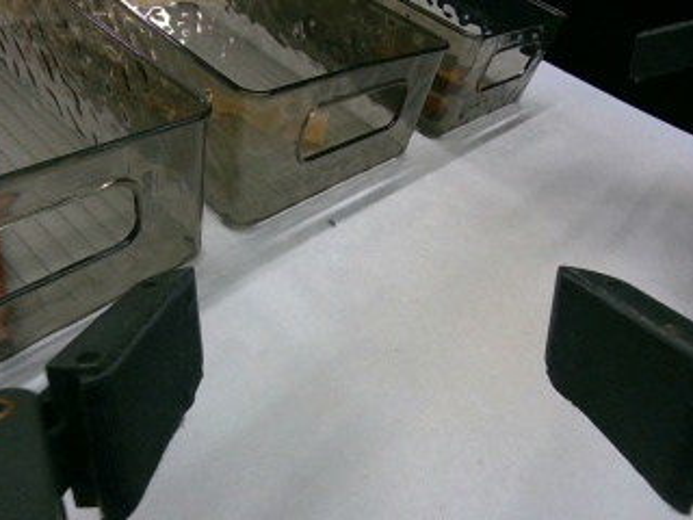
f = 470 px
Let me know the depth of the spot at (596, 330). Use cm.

Approximately 8.3 centimeters

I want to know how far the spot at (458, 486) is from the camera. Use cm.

Approximately 17.4 centimeters

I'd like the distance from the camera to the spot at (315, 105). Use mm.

Approximately 215 millimeters

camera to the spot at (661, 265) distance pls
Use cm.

Approximately 30.9 centimeters

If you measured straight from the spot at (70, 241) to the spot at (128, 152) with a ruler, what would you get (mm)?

Approximately 80 millimeters

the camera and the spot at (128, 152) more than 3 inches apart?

Yes

